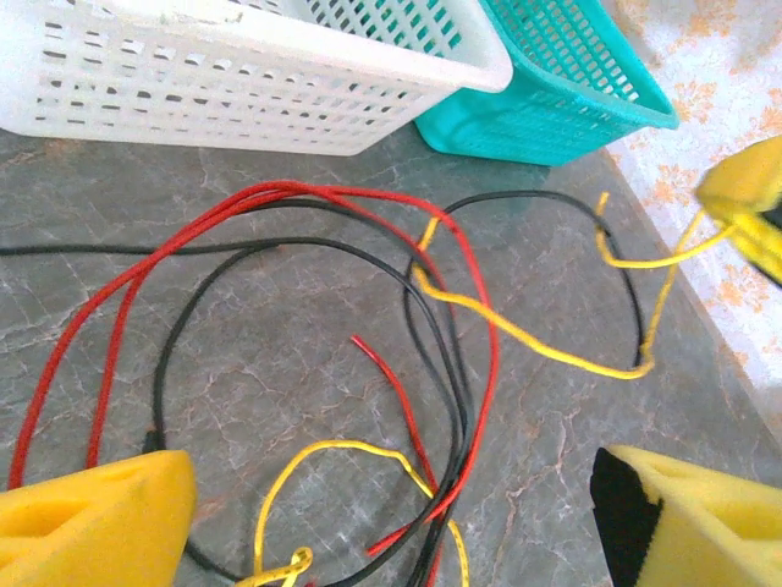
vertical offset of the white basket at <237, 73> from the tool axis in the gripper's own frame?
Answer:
up: 0.068 meters
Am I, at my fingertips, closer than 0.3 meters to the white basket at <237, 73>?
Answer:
yes
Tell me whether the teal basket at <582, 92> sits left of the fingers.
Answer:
no
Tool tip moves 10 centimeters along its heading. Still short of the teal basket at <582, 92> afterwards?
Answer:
yes
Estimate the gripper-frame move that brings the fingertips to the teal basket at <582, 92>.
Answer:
right: 0.120 meters / up: 0.056 meters / forward: 0.260 meters
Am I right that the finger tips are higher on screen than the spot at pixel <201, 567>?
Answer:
yes
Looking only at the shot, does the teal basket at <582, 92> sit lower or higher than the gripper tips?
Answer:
higher
